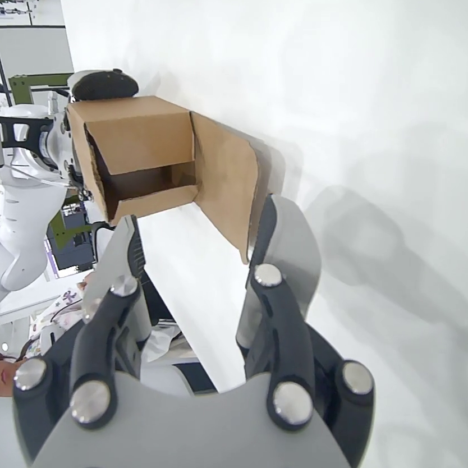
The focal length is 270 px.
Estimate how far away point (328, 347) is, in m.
0.074
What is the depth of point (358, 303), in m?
0.116
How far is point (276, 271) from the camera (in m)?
0.084
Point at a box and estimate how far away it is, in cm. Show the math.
Pixel: (147, 154)
Edges: (148, 214), (179, 107)
Size in the image = sqrt((179 - 148)^2 + (214 - 107)^2) = 111 px
Physical size ≈ 8.6 cm
Distance from the camera = focal length * physical size / size in the image = 270 * 8.6 / 111 = 20.9 cm
